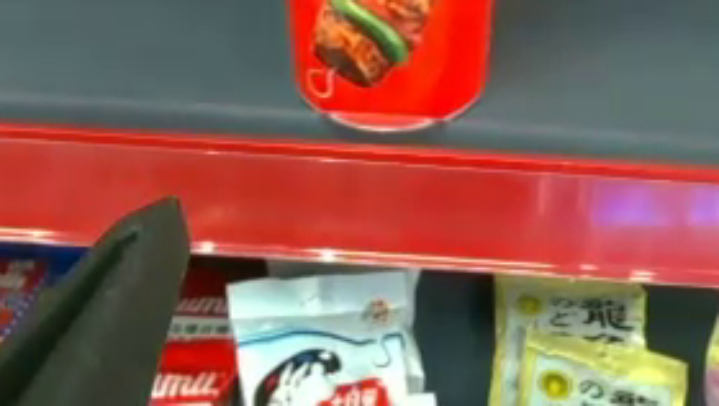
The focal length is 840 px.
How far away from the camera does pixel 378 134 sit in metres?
0.271

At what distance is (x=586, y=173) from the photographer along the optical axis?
0.264m

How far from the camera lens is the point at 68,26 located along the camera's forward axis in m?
0.325

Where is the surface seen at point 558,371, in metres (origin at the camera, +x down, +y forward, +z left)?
(0.136, 0.659, -0.159)

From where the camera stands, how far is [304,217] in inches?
10.99

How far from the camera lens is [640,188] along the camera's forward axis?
26.3 centimetres

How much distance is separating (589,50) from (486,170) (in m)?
0.074

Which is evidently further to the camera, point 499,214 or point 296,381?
point 296,381

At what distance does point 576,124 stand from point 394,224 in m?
0.068

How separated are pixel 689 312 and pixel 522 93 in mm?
508

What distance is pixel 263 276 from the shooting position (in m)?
0.747

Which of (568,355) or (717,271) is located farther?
(568,355)

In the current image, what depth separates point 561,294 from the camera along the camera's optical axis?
0.719 metres

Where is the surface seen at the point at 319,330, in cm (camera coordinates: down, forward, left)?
(10.2, 66.8, 3.0)

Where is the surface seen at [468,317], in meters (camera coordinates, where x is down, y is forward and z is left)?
(0.102, 0.732, -0.096)

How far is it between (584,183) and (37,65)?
0.191 metres

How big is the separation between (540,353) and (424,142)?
0.445 metres

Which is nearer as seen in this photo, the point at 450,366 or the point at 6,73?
the point at 6,73

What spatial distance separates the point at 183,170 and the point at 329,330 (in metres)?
0.407

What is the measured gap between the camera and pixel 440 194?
0.271m

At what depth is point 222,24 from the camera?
1.060 ft
